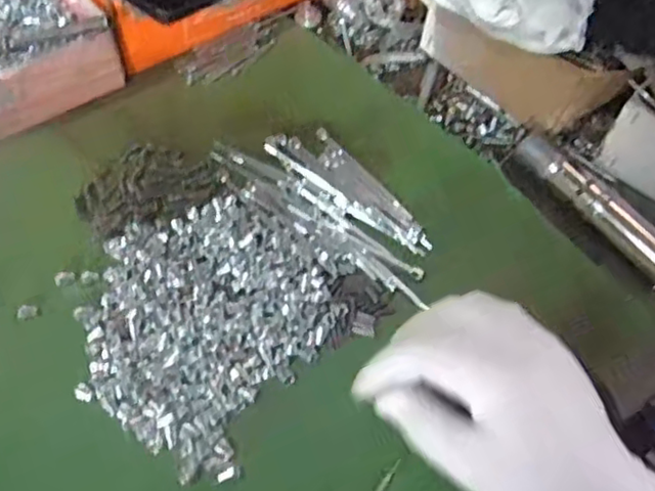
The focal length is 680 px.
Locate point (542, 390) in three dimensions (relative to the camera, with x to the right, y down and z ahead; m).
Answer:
(0.092, 0.061, 0.296)

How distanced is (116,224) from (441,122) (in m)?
0.231

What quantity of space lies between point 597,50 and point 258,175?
0.240 metres

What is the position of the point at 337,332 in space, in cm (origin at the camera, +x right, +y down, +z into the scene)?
(0.6, 4.7, 37.9)

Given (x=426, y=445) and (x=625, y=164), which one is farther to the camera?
(x=625, y=164)

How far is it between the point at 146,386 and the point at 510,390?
0.587ft

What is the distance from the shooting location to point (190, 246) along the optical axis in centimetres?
39.9

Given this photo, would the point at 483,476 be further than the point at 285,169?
No

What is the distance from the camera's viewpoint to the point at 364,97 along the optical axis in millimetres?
480

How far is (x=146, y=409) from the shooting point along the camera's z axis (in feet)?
1.144

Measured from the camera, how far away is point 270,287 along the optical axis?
1.267ft

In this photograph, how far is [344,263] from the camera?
1.306 ft

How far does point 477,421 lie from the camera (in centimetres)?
29.8

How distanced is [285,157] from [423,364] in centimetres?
18.6

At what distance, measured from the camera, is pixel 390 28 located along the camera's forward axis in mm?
511

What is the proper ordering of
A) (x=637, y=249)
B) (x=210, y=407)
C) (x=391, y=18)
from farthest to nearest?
(x=391, y=18) → (x=637, y=249) → (x=210, y=407)

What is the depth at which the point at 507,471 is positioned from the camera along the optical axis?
0.292 meters

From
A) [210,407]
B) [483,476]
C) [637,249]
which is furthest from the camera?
[637,249]

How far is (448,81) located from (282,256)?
199 millimetres

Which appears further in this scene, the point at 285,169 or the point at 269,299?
the point at 285,169

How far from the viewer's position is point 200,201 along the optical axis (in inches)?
16.43

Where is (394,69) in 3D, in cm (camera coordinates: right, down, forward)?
(5.1, -13.4, 50.0)

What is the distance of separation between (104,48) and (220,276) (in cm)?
17.9
